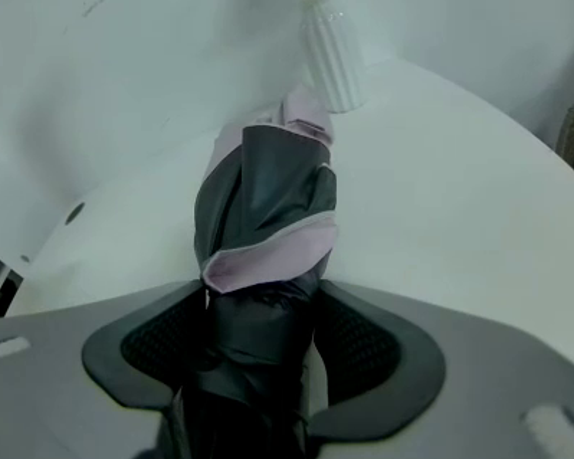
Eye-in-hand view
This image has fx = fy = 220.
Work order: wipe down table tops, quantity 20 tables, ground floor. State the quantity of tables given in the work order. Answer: 20 tables
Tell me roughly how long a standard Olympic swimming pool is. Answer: An Olympic swimming pool is 50 metres long.
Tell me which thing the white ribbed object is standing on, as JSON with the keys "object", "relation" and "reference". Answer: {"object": "white ribbed object", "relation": "on", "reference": "white surface"}
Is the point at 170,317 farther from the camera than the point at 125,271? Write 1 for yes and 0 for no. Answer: 0
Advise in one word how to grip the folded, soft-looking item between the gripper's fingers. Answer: Gently
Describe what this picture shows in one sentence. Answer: A gripper with dark padded fingers is around a folded black and pale pink item over a white surface, with a white ribbed object behind it.
